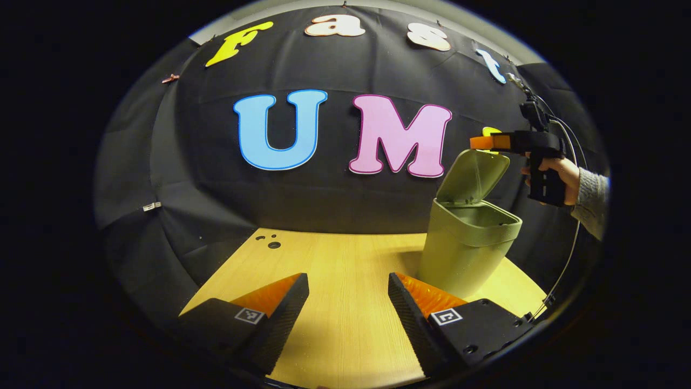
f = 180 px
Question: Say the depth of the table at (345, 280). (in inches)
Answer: It's roughly 18.2 in from the lens.

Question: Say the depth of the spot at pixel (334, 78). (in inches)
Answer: It's roughly 16.6 in from the lens.

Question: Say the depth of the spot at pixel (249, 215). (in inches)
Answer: It's roughly 25.6 in from the lens.

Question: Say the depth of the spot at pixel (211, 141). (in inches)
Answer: It's roughly 17.5 in from the lens.

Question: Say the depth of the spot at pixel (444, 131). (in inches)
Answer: It's roughly 19.9 in from the lens.

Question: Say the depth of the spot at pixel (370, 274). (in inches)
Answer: It's roughly 19.3 in from the lens.

